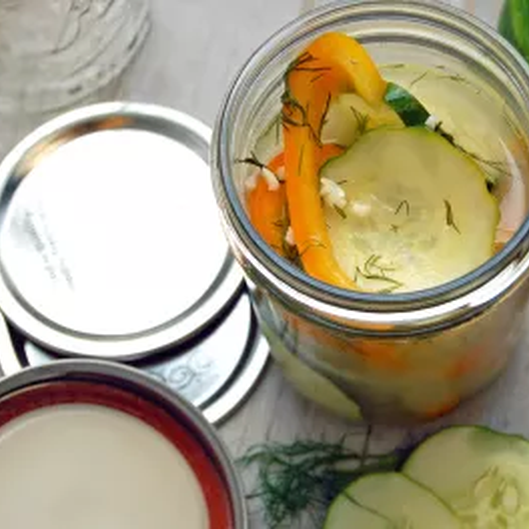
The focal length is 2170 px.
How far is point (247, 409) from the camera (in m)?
0.66
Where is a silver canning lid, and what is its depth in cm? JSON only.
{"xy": [181, 367], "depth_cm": 66.6}
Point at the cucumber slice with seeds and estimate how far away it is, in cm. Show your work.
Pixel: (409, 211)
Edge pixels: (327, 163), (487, 257)
Size in pixels = √((487 - 327)² + (257 - 163)²) = 186 px
Physical size ≈ 4.9 cm
Distance from the camera = focal length · physical size / size in pixels = 2170 · 4.9 / 186 = 57.2 cm
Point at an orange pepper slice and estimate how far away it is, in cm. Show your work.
Pixel: (305, 145)
Edge pixels: (305, 271), (331, 33)
Size in pixels = √((331 - 305)² + (271 - 33)²) = 239 px
Physical size ≈ 6.4 cm
Distance from the camera = focal length · physical size / size in pixels = 2170 · 6.4 / 239 = 58.1 cm
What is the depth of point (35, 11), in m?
0.70
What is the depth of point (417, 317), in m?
0.56
